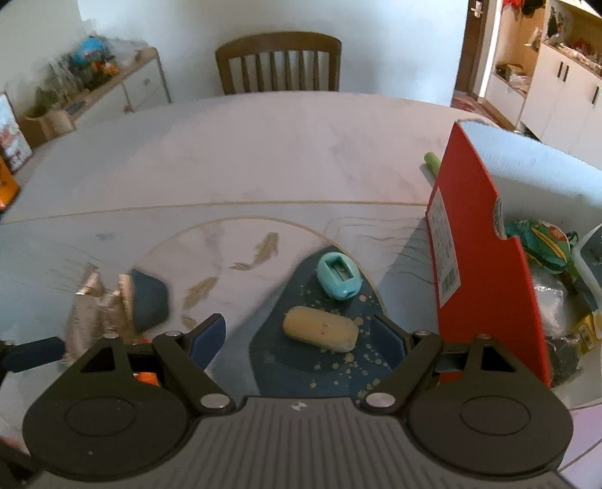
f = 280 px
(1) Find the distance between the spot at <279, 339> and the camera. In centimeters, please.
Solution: 19.3
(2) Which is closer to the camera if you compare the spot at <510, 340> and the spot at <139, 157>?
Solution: spot at <510, 340>
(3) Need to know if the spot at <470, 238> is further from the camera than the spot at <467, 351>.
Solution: yes
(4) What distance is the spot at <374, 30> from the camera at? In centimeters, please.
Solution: 78.4
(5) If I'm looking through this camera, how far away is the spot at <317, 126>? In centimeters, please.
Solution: 36.4
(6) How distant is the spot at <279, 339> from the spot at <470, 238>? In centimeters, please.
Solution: 14.7
